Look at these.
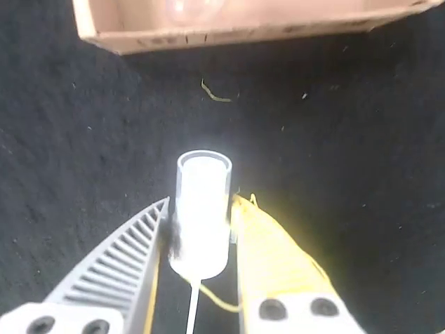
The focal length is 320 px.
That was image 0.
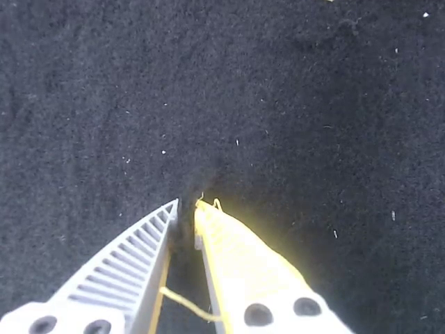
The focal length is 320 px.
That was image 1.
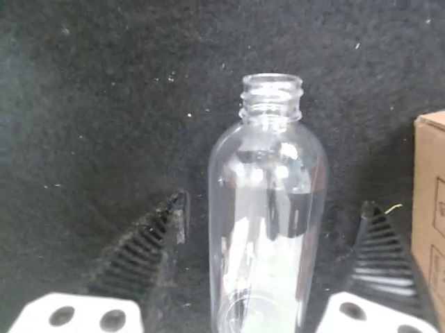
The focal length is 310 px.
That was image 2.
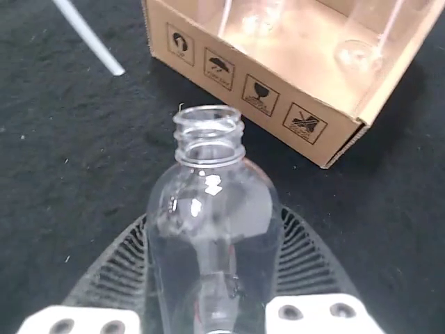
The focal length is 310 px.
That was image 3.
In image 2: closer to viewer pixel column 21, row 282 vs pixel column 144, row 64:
pixel column 144, row 64
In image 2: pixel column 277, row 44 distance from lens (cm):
11.6
